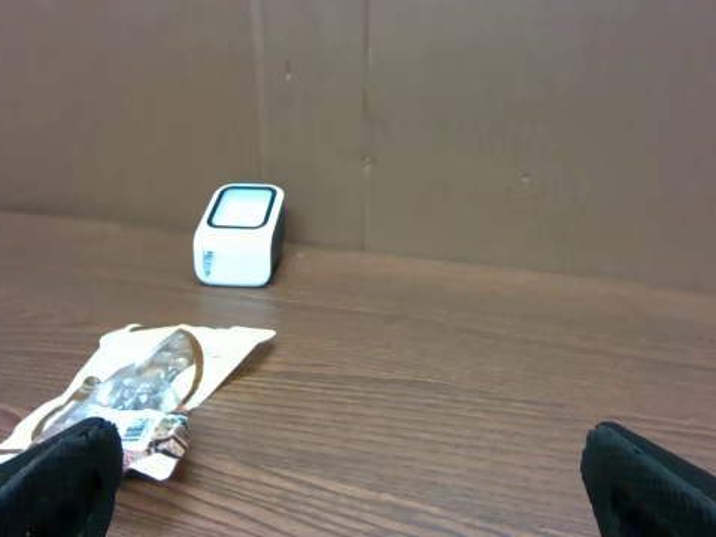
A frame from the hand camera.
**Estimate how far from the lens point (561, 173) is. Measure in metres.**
Roughly 0.560 m.

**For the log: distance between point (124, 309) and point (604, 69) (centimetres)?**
approx 56.7 cm

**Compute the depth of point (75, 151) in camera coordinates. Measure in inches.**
28.7 in, roughly.

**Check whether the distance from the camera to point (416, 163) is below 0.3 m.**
No.

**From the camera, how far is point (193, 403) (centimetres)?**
I'd estimate 38.0 cm.

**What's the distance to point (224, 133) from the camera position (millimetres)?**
The camera is 651 mm from point (224, 133).

